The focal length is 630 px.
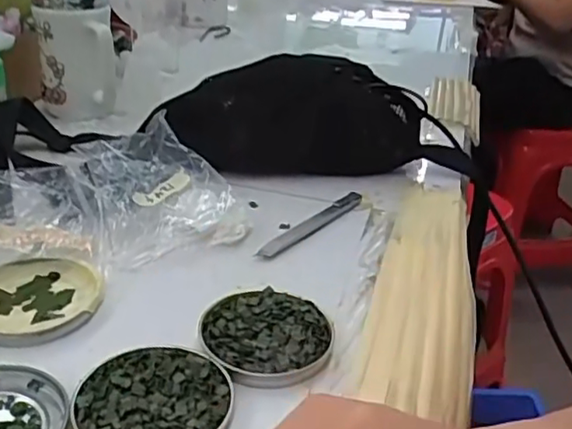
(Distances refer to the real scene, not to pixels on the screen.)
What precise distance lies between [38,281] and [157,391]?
5.39 inches

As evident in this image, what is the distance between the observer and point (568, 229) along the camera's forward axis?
2317 millimetres

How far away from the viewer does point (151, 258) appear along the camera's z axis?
44.6 centimetres

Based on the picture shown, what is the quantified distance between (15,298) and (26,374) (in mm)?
81

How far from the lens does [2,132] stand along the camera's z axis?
55.0 centimetres

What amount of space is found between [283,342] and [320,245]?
0.130 meters

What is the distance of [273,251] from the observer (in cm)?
46.3

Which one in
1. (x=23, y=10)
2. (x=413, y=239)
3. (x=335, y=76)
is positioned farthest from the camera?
(x=23, y=10)

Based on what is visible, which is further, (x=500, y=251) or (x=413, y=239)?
(x=500, y=251)

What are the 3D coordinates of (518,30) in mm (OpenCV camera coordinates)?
(631, -498, 1690)

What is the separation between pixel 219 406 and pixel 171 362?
0.043 metres

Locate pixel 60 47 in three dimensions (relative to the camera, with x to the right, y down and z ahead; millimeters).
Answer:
(-229, -169, 638)

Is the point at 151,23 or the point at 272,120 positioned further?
the point at 151,23

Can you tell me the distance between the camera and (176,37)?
117.0cm

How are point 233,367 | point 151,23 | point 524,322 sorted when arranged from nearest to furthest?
point 233,367, point 151,23, point 524,322

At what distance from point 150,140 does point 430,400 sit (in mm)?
317

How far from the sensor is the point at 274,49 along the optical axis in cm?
235.4

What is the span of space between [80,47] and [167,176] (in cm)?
22.0

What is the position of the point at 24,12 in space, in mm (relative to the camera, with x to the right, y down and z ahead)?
(-275, -212, 662)

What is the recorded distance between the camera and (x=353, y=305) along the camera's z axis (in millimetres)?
418

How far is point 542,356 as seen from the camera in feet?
6.073

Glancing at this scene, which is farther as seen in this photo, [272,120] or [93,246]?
[272,120]

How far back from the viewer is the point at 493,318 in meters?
1.330
